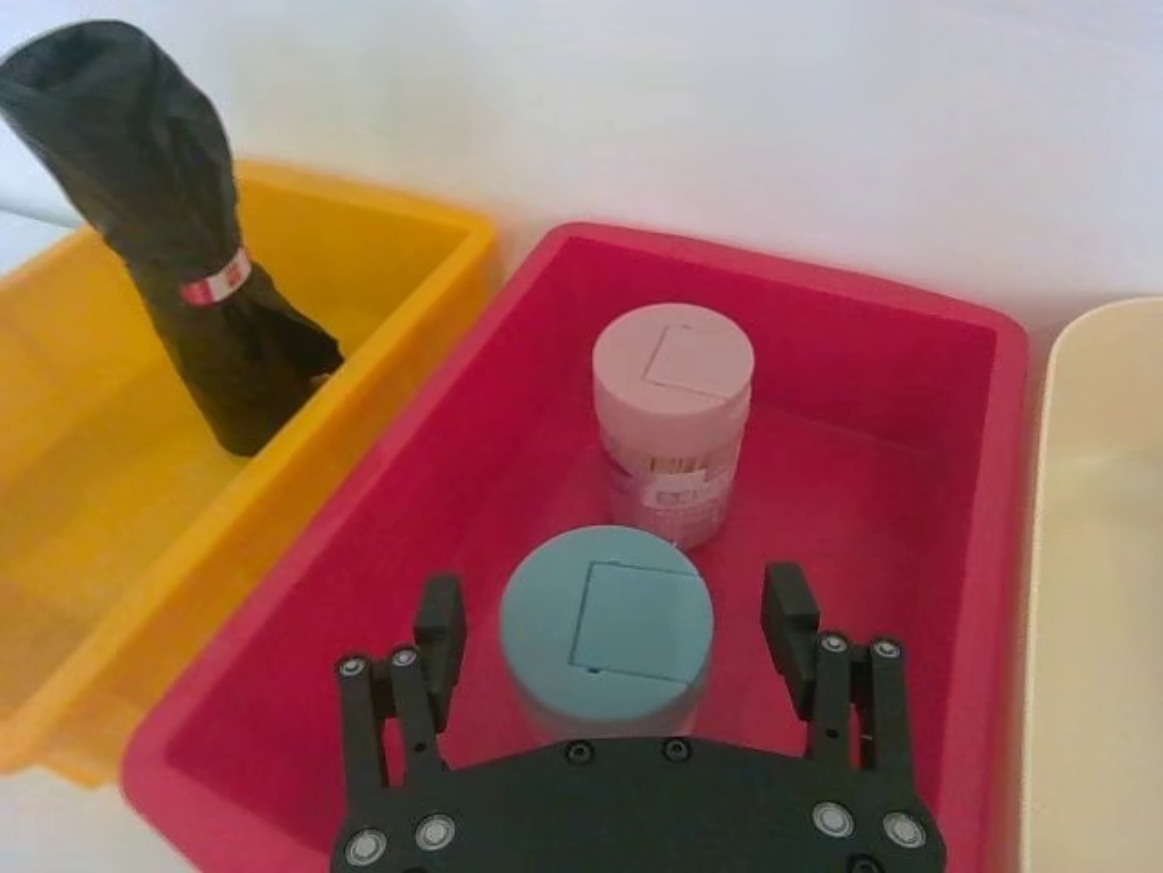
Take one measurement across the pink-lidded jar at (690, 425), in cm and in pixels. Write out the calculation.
True span ≈ 4.6 cm
Edges: (597, 415), (743, 432)
Apparent span = √((743 - 597)² + (432 - 415)²) = 147 px
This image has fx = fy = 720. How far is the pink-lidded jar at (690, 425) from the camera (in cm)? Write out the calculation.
Distance from the camera = focal length · true span / apparent span = 720 · 4.6 / 147 = 22.5 cm
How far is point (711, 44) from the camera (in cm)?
23.6
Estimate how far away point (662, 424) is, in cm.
20.8
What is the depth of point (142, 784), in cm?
15.6
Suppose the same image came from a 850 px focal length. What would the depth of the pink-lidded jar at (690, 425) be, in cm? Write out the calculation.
Distance from the camera = focal length · true span / apparent span = 850 · 4.6 / 147 = 26.6 cm
